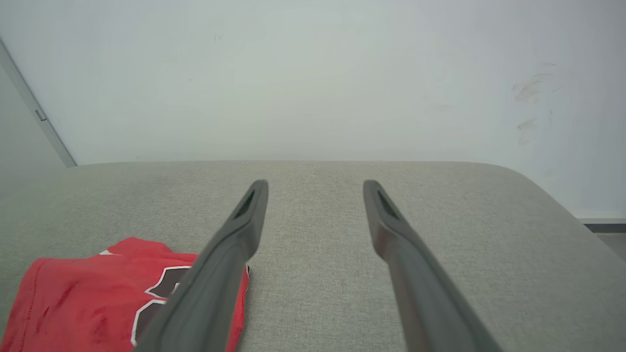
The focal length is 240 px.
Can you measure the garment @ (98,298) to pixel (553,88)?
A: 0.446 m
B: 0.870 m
B: 0.870 m

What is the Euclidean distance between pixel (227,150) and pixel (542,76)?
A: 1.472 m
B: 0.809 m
B: 0.809 m

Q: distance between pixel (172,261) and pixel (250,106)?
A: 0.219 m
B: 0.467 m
B: 0.467 m

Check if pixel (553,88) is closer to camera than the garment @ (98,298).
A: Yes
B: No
B: No

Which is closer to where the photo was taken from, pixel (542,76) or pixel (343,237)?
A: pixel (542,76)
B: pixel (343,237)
B: pixel (343,237)

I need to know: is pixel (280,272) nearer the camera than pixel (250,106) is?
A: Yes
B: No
A: Yes

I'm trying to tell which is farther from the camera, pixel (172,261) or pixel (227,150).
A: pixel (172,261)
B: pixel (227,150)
B: pixel (227,150)

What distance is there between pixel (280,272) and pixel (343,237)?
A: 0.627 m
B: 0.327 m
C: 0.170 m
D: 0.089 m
D: 0.089 m

